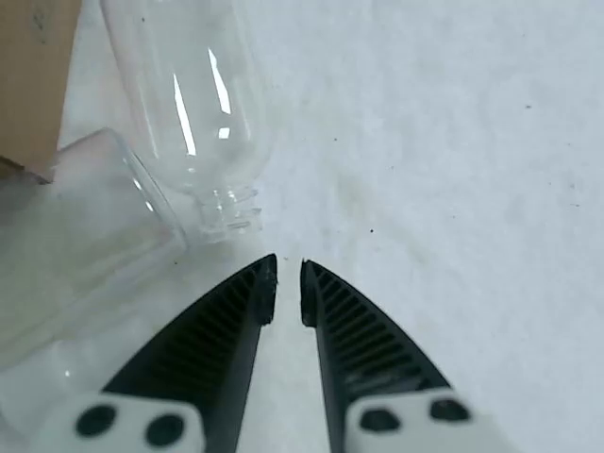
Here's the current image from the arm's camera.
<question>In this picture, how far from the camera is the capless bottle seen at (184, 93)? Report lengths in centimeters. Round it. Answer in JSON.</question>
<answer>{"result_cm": 16}</answer>
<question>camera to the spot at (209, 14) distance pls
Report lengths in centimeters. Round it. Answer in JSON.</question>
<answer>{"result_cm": 17}</answer>
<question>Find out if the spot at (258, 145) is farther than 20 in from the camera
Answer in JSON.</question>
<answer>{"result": false}</answer>
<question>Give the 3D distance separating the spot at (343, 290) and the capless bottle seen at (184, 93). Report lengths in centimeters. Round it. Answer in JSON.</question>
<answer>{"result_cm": 10}</answer>
